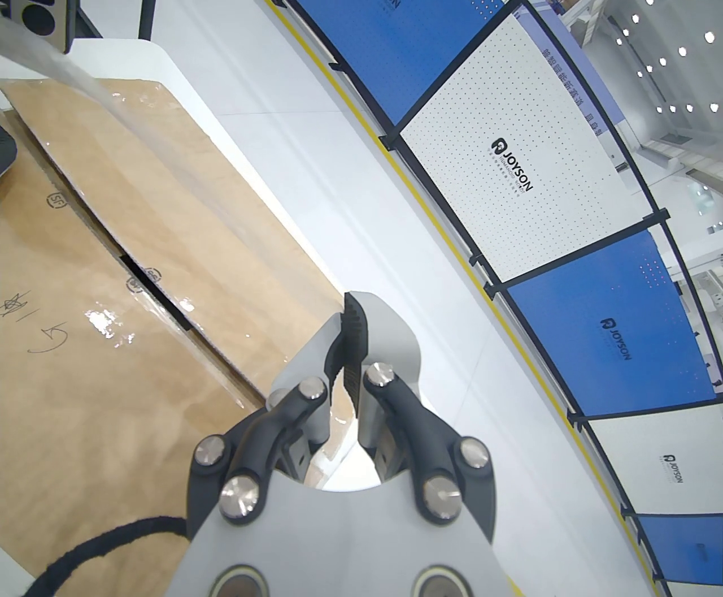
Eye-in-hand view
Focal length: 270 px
Pixel (591, 125) is how far from the camera? Roughly 1.49 m
Of pixel (439, 253) and pixel (283, 276), which is a longer way from the camera? Pixel (439, 253)
Along the viewing direction, how far away is pixel (589, 364)? Roughly 2.01 m
